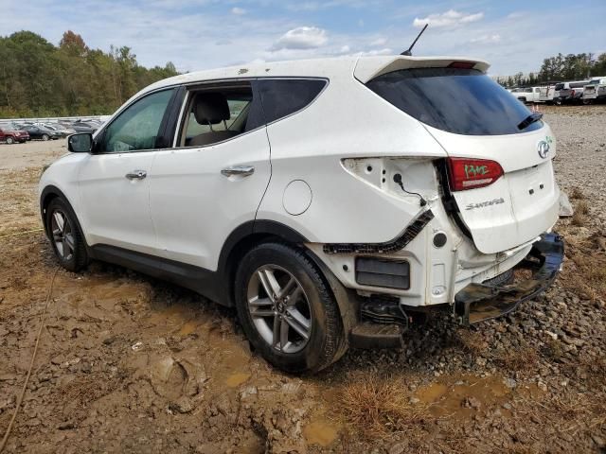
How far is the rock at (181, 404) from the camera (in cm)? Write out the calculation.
Endpoints: (169, 405), (194, 405)
Physical size ~ 14.6 cm
Size in the image = 194 - 169 = 25 px
Focal length ~ 500 px
Distance from the camera = focal length * physical size / size in the image = 500 * 14.6 / 25 = 292.0 cm
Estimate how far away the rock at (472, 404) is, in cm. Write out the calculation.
Endpoints: (462, 402), (481, 404)
Physical size ~ 10.3 cm
Size in the image = sqrt((481 - 462)**2 + (404 - 402)**2) = 19 px
Distance from the camera = focal length * physical size / size in the image = 500 * 10.3 / 19 = 271.1 cm
